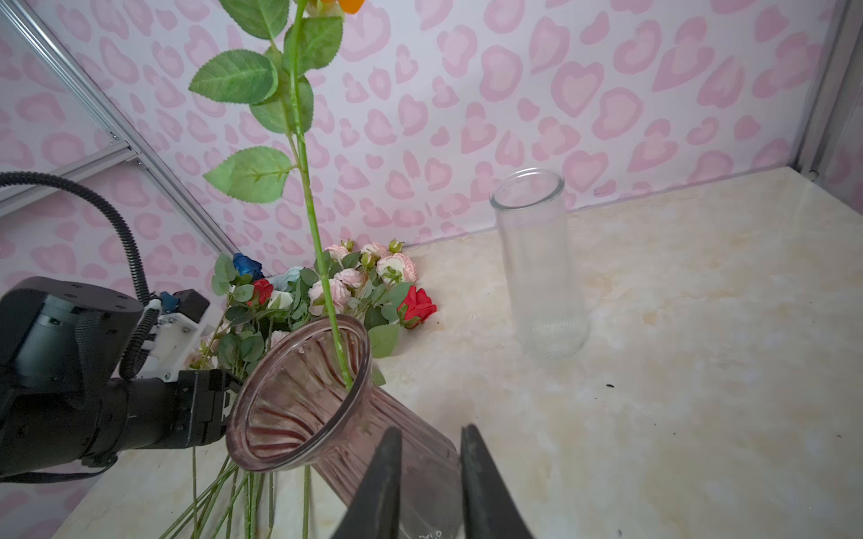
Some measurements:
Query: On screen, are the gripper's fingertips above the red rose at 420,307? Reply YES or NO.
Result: NO.
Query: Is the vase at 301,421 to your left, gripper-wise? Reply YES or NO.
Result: YES.
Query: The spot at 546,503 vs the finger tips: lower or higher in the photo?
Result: Lower.
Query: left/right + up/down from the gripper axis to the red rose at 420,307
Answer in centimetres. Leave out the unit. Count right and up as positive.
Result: (-0.7, -17.2)
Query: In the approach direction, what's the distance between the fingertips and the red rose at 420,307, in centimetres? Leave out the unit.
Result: 33.3
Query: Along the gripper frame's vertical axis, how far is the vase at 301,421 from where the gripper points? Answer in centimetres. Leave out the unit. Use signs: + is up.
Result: -9.4
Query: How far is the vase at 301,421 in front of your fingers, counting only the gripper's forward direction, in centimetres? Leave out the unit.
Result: 8.2
